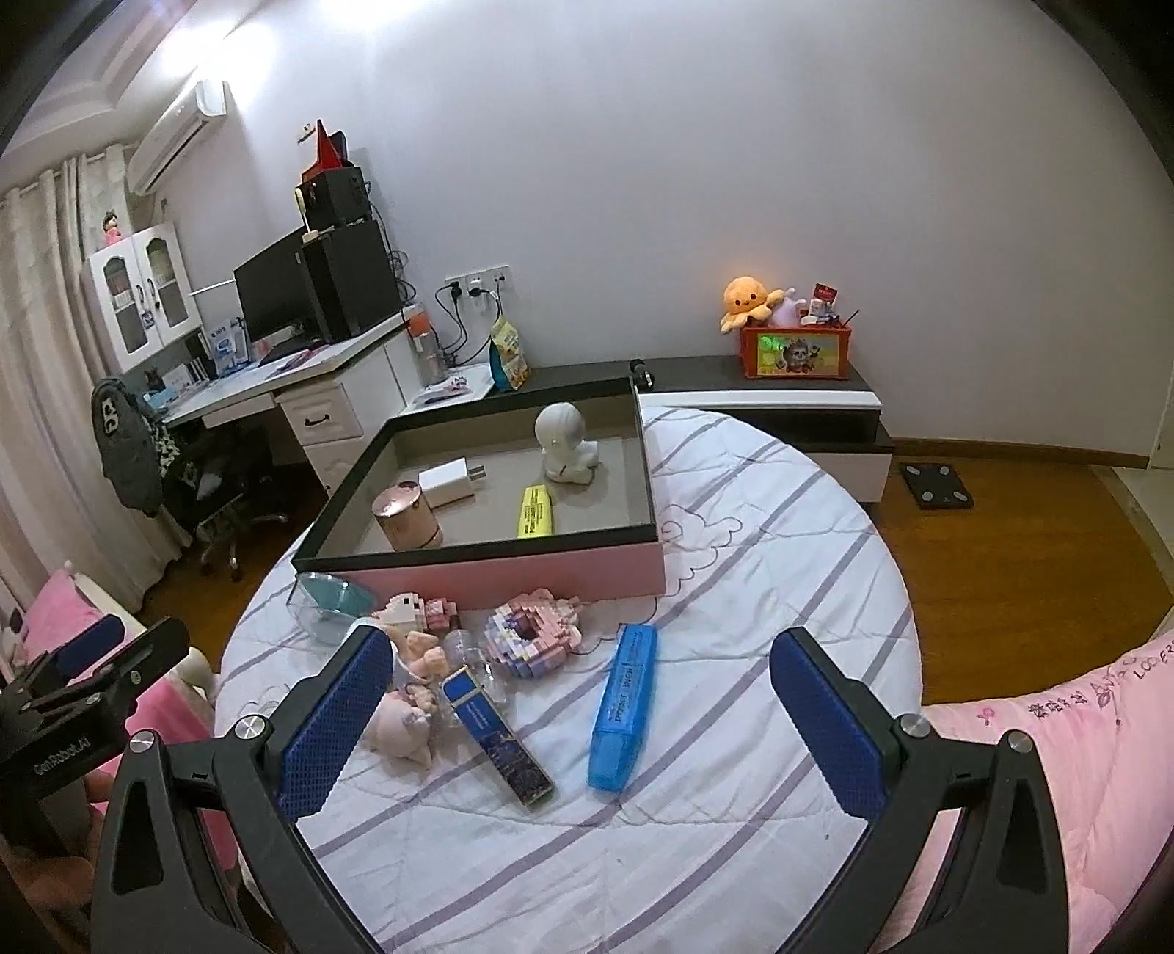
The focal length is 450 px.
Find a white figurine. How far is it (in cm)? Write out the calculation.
Position in the image: (563, 445)
Opposite edges: (558, 402), (576, 485)
Span in the image = sqrt((576 - 558)^2 + (485 - 402)^2) = 85 px
True span: about 7.4 cm
Depth = focal length * true span / span in the image = 450 * 7.4 / 85 = 39.2 cm
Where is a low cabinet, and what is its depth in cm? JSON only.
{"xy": [771, 412], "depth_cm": 110.7}
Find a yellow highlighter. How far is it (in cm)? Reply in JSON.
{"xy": [536, 512], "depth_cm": 36.0}
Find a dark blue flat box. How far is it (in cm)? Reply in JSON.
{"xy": [496, 738], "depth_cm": 20.6}
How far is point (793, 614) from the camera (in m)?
0.26
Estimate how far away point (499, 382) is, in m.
1.43
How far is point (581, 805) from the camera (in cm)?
19.0
